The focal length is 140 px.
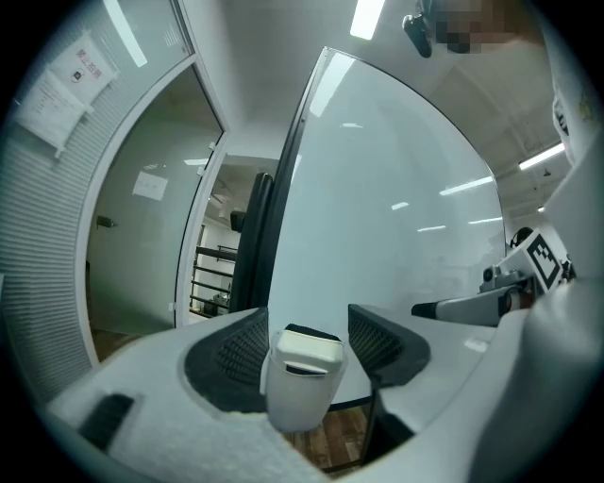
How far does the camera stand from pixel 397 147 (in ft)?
0.685

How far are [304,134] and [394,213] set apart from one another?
0.174 m

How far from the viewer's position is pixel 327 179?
6.80 inches

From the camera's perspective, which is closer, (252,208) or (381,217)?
(252,208)

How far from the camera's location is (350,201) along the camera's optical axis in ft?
0.579

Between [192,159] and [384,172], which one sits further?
[192,159]

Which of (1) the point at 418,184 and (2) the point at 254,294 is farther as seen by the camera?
(1) the point at 418,184

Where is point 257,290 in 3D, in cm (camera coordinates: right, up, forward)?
(-4.9, -5.2, 14.0)

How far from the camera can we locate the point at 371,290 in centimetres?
17.2

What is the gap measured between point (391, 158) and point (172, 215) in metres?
1.495

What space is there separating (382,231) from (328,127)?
6.88 inches

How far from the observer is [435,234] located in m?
0.208

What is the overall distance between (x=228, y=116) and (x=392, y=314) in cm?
197.1

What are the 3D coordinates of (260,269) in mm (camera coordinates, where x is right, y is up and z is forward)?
(-46, -30, 143)

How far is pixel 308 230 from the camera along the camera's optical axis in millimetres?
162

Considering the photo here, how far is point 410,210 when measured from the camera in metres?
0.198

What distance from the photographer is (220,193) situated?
2866mm
